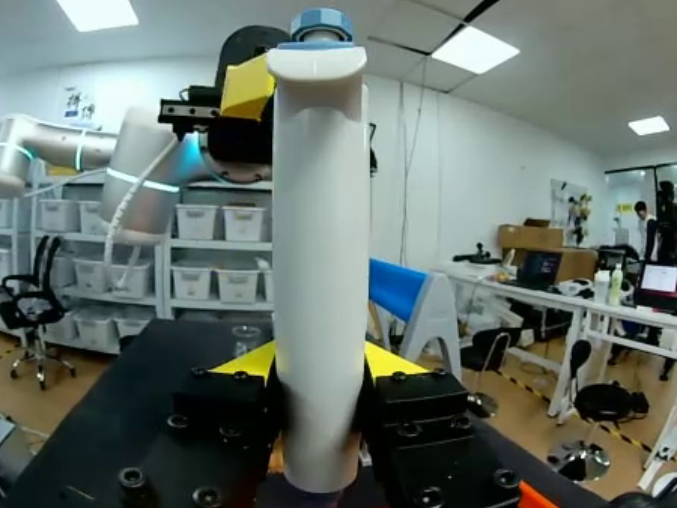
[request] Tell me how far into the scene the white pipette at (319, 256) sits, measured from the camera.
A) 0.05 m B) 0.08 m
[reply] B)
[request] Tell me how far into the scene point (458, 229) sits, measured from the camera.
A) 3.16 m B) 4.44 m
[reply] A)
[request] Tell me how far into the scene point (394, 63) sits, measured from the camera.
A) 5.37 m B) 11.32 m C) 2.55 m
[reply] C)
